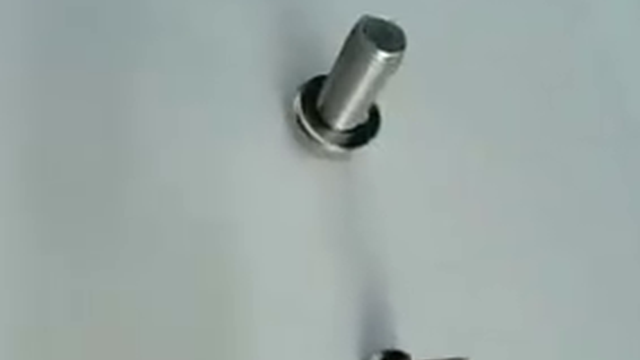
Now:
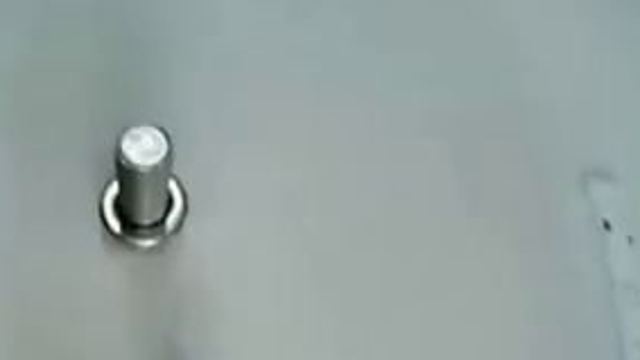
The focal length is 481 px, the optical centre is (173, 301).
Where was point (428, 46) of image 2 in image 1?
[531, 0]
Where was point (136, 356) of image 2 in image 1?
[325, 262]
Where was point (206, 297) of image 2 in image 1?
[388, 205]
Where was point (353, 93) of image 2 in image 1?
[482, 33]
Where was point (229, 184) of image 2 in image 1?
[394, 100]
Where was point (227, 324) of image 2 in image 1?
[409, 233]
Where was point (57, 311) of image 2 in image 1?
[237, 213]
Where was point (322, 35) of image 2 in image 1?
out of view
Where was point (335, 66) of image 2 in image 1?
[462, 8]
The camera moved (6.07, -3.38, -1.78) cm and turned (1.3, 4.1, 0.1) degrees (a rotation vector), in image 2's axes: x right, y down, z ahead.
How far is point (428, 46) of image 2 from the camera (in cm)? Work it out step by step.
Match in image 1: (531, 0)
Lens distortion: too large to triangulate
Depth ≈ 24.5 cm
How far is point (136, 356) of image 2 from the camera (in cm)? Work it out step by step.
Match in image 1: (325, 262)
Lens distortion: small
Corrected for the turn = (325, 262) rotated by (-1.3, -4.1, -0.1) degrees = (288, 273)
Shift in x = 288 - 136 = 152 px
Pixels from centre = 288 - 173 = 115 px
Depth = (focal length × move right - pixels from centre × move ahead) / shift = (481 × 6.07 - 115 × (-1.78)) / 152 = (2919.67 - (-204.7)) / 152 = 3124.37 / 152 = 20.6 cm
